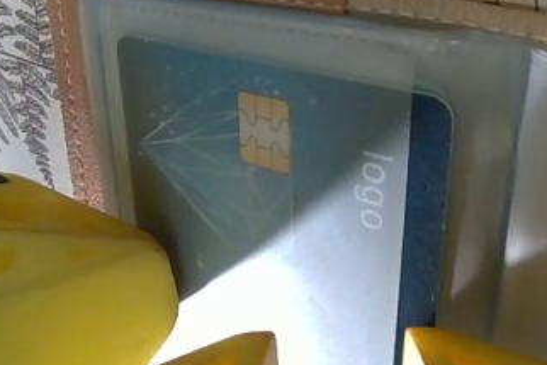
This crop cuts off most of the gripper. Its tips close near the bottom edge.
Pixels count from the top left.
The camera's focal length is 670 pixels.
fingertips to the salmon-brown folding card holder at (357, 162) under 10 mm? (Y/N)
N
